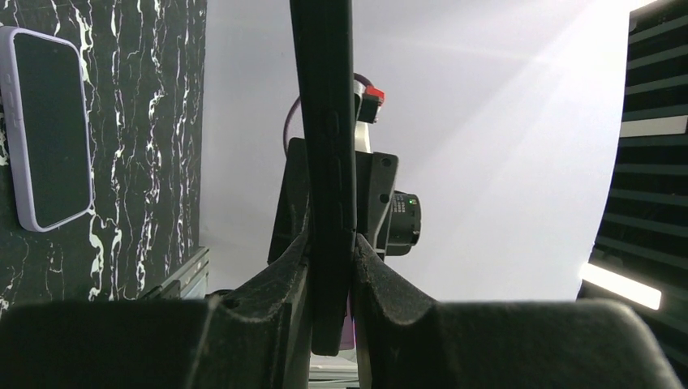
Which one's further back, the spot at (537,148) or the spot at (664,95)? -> spot at (664,95)
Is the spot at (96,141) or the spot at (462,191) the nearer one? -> spot at (96,141)
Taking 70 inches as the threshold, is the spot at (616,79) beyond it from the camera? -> No.
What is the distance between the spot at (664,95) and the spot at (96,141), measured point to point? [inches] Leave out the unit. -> 104.0
